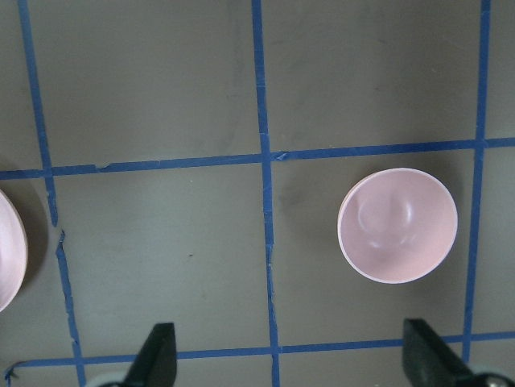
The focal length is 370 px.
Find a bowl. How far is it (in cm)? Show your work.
Location: (397, 217)
Edge pixels: (397, 168), (397, 283)
Span in the image = 283 - 168 = 115 px
True span ≈ 11.7 cm
Depth = focal length × true span / span in the image = 370 × 11.7 / 115 = 37.6 cm
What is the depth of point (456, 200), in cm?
42.2
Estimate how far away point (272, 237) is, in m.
0.429
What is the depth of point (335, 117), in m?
0.402
